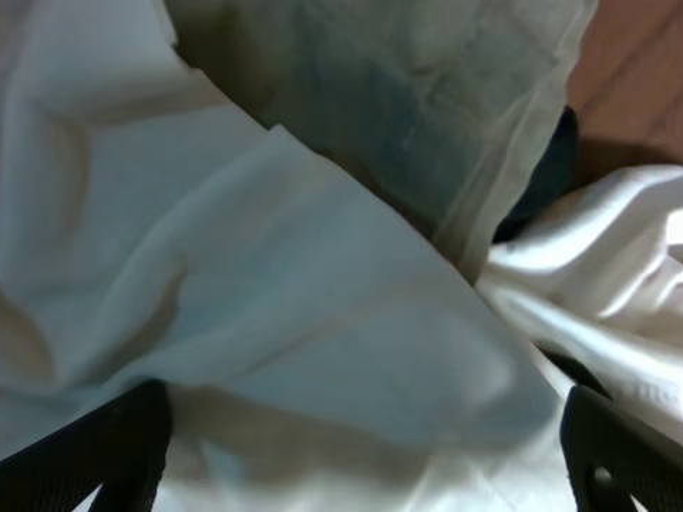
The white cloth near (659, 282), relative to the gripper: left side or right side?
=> Right
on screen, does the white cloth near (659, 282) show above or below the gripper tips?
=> Above
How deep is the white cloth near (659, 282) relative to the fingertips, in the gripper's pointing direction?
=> 5.4cm
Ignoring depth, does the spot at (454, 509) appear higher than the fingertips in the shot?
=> No
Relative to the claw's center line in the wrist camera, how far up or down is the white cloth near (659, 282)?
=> 0.4cm up
